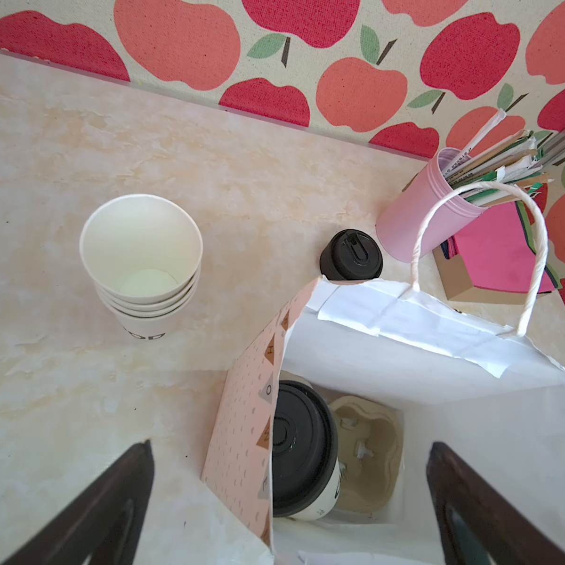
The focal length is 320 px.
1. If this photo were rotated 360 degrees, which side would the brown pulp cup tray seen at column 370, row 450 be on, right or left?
right
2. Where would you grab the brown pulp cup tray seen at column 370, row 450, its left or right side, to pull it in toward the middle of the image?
left
